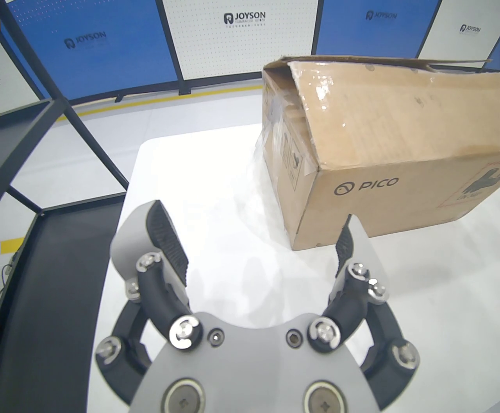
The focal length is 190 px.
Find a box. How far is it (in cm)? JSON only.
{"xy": [386, 149], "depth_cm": 16.1}
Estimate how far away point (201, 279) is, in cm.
25.8
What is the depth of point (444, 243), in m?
0.279
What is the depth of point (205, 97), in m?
1.927
